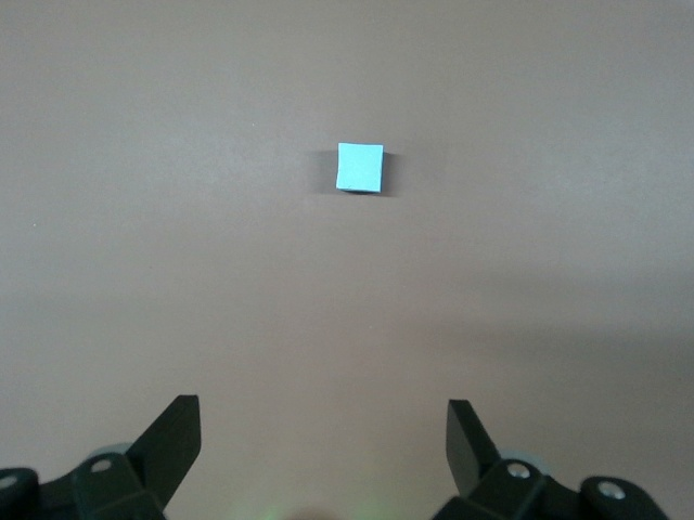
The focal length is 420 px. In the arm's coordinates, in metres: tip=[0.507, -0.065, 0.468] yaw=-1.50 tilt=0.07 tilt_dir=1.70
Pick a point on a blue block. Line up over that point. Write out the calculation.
Blue block: pixel (360, 161)
Spot straight below the gripper: (364, 277)
Offset right in the picture ≈ -0.001 m
Offset up in the picture ≈ 0.160 m
Picture right, in the arm's axes = (cos(yaw), sin(yaw)) = (cos(-1.50), sin(-1.50)) = (0.071, -0.997)
Picture up, in the arm's axes = (-sin(yaw), cos(yaw)) = (0.997, 0.071)
Move = offset right * picture right + offset up * picture up = -0.001 * (0.071, -0.997) + 0.160 * (0.997, 0.071) = (0.159, 0.012) m
Goal = tip + move = (0.507, -0.065) + (0.159, 0.012) = (0.666, -0.053) m
Distance to move = sqrt(0.159^2 + 0.012^2) = 0.159 m
Already lined up (within 0.02 m)? 0.159 >= 0.02, so no
